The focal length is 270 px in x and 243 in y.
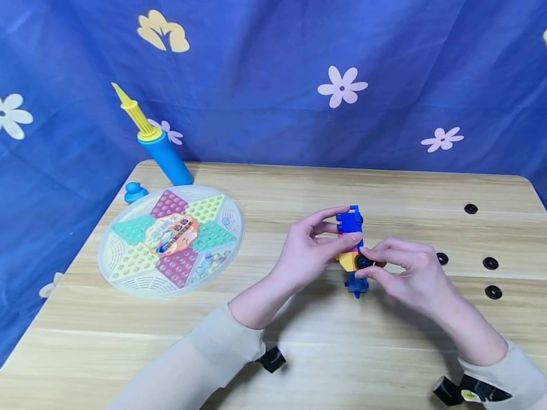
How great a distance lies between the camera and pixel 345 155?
632 millimetres

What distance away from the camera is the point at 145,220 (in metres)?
0.625

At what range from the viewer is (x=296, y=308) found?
0.488 m

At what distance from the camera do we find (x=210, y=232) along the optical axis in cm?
58.8

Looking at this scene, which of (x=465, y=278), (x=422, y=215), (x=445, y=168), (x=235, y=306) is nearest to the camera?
(x=235, y=306)

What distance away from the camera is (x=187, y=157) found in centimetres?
73.1

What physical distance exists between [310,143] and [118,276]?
473 mm

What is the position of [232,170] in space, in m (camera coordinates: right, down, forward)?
(-0.100, -0.097, 0.703)

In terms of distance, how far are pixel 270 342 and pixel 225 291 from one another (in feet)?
0.410

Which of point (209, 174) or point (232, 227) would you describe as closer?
point (232, 227)

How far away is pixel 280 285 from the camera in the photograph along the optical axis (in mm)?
350

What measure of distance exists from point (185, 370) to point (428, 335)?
1.239ft

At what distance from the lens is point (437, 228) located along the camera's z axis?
1.769 ft

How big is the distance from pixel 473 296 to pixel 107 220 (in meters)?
0.759

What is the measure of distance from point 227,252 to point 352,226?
28.1cm

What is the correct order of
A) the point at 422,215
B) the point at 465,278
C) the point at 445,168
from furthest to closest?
the point at 445,168, the point at 422,215, the point at 465,278

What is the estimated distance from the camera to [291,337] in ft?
1.508

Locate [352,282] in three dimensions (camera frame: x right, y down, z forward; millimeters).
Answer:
(143, 156, 473)

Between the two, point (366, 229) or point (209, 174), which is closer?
point (366, 229)

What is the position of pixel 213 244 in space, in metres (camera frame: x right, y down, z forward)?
(-0.119, 0.089, 0.571)

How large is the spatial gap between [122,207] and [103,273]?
16.8cm

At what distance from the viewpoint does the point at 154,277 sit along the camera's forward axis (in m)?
0.545

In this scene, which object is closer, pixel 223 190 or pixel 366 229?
pixel 366 229
